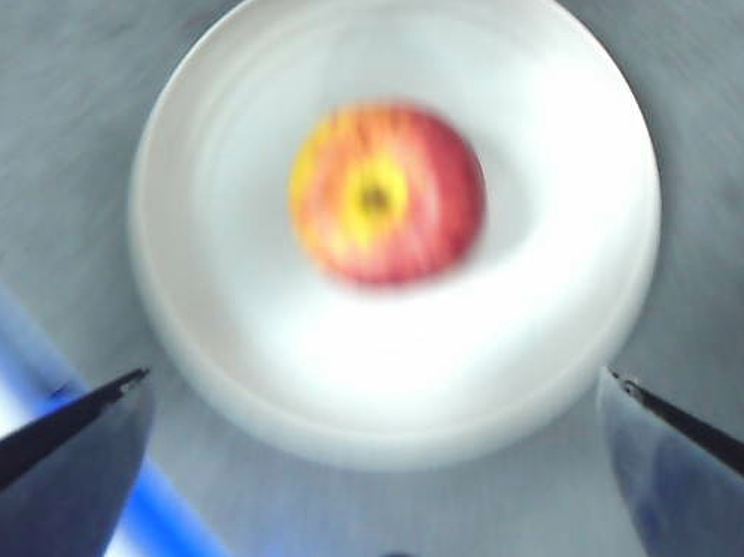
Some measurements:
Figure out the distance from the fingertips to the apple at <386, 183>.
That's about 10.0 centimeters.
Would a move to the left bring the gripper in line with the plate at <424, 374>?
No
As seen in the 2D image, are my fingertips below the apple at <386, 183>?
Yes.
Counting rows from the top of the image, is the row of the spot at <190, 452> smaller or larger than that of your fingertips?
The row number is larger for the spot at <190, 452>.
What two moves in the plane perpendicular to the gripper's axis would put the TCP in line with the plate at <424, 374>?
You'd move 1.4 centimeters right and 6.9 centimeters down.
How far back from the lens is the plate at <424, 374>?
Around 27.0 centimeters.
